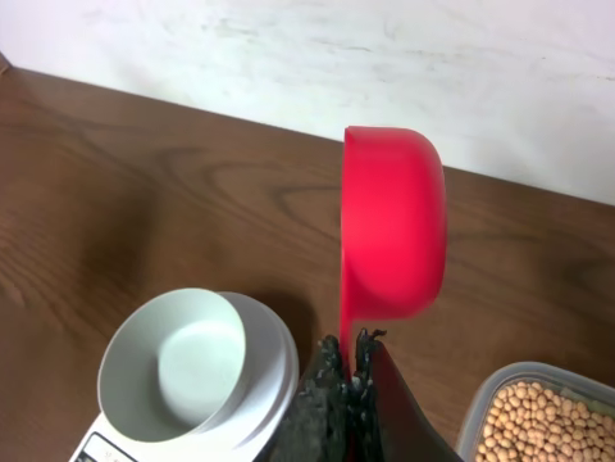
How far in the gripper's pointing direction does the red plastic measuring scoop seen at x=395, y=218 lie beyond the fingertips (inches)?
Roughly 0.6 in.
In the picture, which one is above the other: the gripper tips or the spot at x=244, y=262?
In the picture, the spot at x=244, y=262 is above the gripper tips.
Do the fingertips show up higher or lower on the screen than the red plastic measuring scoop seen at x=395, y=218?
The fingertips are lower in the photo.
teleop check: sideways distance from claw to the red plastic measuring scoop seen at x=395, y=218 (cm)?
Maybe 1.3 cm right.
